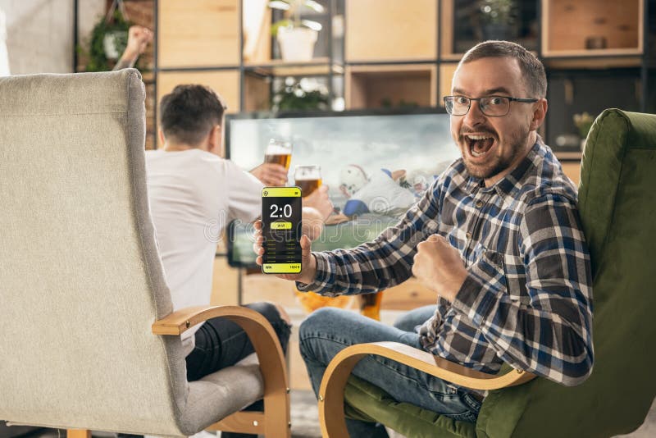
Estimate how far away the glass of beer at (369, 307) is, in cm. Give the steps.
Edge pixels: (378, 292), (378, 320)
Physical size ≈ 10.0 cm
Size in the image = 320 − 292 = 28 px
Focal length ≈ 750 px
Depth = focal length × physical size / size in the image = 750 × 10.0 / 28 = 267.9 cm
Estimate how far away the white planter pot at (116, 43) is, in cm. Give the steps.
Edge pixels: (115, 30), (115, 60)
Physical size ≈ 16.4 cm
Size in the image = 60 − 30 = 30 px
Depth = focal length × physical size / size in the image = 750 × 16.4 / 30 = 410.0 cm
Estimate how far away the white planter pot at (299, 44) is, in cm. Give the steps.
Edge pixels: (276, 37), (317, 37)
Physical size ≈ 21.6 cm
Size in the image = 317 − 276 = 41 px
Depth = focal length × physical size / size in the image = 750 × 21.6 / 41 = 395.1 cm
